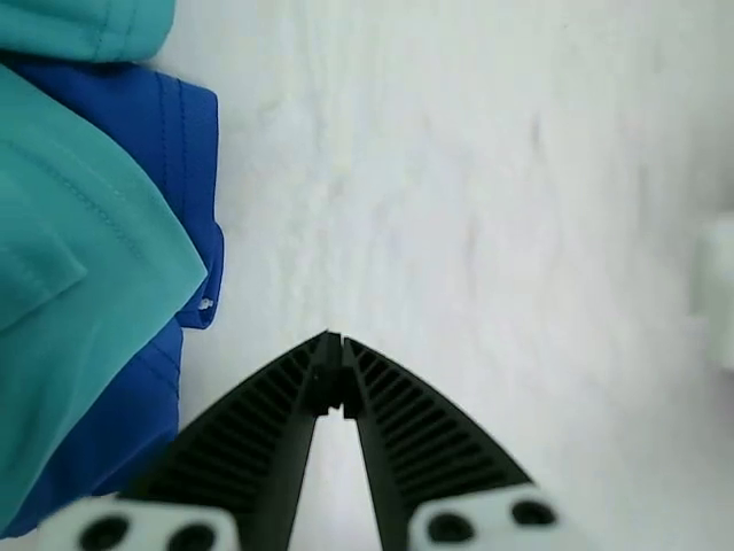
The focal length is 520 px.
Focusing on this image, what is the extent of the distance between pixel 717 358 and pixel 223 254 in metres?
0.192

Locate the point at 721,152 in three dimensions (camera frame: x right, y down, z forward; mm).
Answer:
(124, -43, 181)

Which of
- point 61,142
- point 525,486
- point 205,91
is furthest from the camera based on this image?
point 205,91

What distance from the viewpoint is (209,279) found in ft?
0.650

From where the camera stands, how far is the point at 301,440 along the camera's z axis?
0.350 ft

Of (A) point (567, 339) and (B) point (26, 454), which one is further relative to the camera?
(A) point (567, 339)

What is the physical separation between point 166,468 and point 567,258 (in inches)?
6.13

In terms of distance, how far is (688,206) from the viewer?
18.6cm

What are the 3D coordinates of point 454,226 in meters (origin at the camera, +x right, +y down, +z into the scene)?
(0.033, -0.018, 0.192)

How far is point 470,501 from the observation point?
0.077 m

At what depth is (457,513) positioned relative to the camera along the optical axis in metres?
0.075

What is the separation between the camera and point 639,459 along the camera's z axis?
0.208 meters

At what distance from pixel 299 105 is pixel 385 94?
0.101 feet

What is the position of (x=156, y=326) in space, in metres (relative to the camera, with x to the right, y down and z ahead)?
(-0.069, 0.017, 0.171)

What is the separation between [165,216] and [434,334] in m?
0.106

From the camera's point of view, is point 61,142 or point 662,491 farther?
point 662,491

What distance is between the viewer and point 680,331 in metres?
0.196

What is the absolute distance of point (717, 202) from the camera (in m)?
0.185

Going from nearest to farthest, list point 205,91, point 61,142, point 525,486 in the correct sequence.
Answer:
point 525,486
point 61,142
point 205,91

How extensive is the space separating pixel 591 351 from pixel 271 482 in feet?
0.503

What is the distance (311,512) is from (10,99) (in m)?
0.185

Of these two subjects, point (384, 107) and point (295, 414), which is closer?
point (295, 414)

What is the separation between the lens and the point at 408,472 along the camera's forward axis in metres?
0.086
